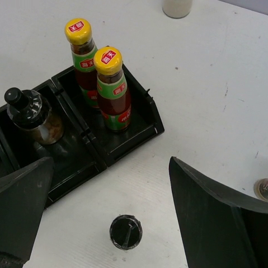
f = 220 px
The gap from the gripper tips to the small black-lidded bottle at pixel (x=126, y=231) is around 157 mm.
